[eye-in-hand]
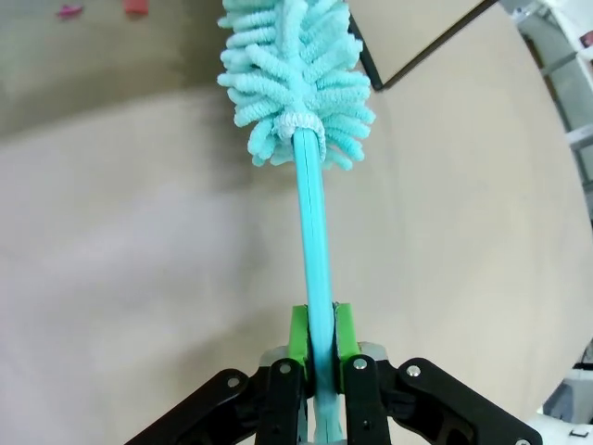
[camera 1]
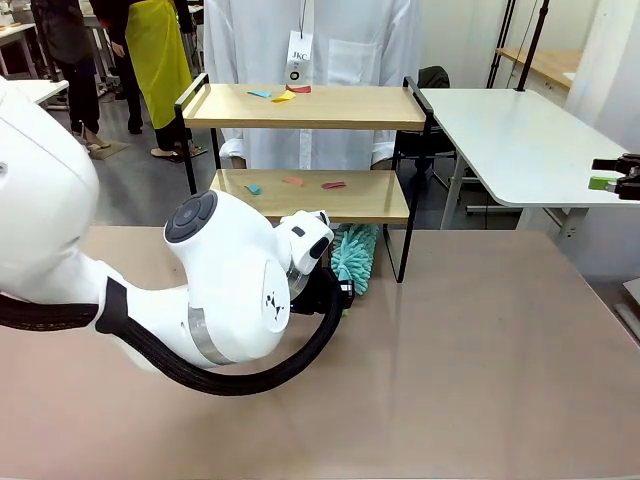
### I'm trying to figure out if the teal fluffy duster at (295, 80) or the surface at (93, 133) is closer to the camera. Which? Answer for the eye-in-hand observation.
In the depth comparison of the teal fluffy duster at (295, 80) and the surface at (93, 133), the closer one is the teal fluffy duster at (295, 80).

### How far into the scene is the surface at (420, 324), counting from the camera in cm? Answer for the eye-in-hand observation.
In camera coordinates, the surface at (420, 324) has a depth of 25.1 cm.

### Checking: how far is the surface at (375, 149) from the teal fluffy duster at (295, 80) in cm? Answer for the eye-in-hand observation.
The segment joining the surface at (375, 149) and the teal fluffy duster at (295, 80) has a length of 15.0 cm.

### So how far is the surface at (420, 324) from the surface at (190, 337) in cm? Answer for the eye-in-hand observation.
Straight-line distance, the surface at (420, 324) to the surface at (190, 337): 17.4 cm.

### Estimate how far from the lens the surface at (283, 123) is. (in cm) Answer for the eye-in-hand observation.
Seen from the camera, the surface at (283, 123) lies at a depth of 13.0 cm.

